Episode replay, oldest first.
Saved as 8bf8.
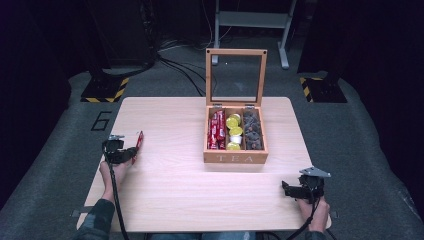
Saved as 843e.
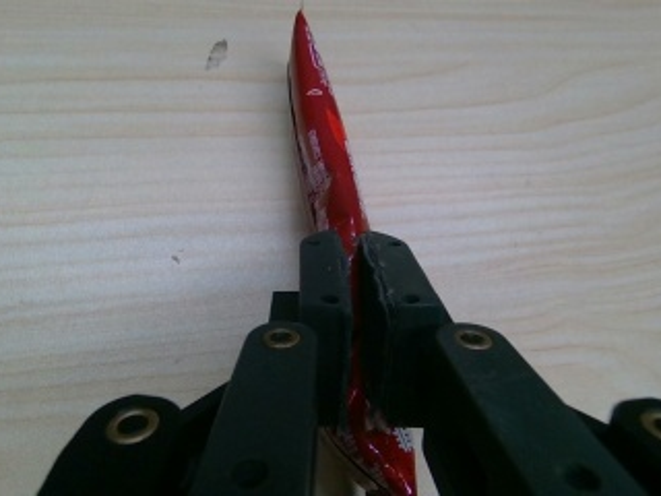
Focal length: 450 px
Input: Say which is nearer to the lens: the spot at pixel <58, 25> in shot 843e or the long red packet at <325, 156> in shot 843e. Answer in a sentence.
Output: The long red packet at <325, 156> in shot 843e is nearer the lens.
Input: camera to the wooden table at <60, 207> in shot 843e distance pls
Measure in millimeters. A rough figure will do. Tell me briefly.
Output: Maybe 125 mm.
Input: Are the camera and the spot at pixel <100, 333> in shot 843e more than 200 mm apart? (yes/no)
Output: no
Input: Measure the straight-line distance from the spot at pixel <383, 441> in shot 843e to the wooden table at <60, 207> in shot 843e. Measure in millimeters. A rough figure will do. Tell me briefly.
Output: Around 107 mm.
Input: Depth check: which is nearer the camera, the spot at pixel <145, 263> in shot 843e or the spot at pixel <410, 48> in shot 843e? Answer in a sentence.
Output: The spot at pixel <145, 263> in shot 843e is closest.
